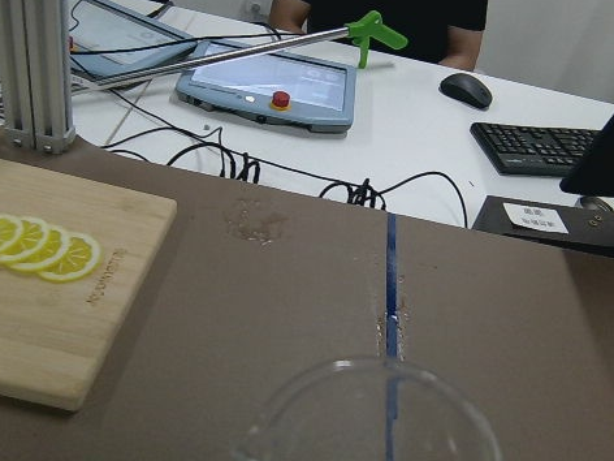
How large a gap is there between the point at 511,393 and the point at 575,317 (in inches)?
5.62

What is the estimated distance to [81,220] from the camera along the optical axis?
0.570 meters

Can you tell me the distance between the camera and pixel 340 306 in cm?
57.6

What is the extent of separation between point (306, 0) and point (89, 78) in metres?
0.639

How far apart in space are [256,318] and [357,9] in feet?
3.426

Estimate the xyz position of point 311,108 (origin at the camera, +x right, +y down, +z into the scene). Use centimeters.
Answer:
(0.8, -20.3, 99.3)

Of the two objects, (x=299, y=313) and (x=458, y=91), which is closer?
(x=299, y=313)

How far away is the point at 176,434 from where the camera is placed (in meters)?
0.452

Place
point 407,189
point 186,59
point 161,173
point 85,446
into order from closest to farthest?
1. point 85,446
2. point 161,173
3. point 407,189
4. point 186,59

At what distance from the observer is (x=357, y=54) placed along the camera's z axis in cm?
124.3

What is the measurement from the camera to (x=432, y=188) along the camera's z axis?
36.83 inches

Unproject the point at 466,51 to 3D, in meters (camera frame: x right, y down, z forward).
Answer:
(0.383, -0.430, 1.420)

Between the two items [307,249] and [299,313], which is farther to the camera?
[307,249]

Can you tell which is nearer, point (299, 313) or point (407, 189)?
point (299, 313)

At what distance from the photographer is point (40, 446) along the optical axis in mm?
427

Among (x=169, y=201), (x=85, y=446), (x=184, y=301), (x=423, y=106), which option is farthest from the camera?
(x=423, y=106)

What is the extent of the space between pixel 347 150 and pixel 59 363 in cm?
61.8

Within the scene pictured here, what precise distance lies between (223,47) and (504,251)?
67.0 centimetres

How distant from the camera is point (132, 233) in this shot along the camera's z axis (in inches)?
22.46

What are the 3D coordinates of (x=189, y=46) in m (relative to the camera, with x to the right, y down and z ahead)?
(-0.211, -0.331, 1.066)

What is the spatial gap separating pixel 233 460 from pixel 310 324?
0.145m

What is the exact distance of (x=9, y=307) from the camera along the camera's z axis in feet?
1.588

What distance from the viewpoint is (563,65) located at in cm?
253.8
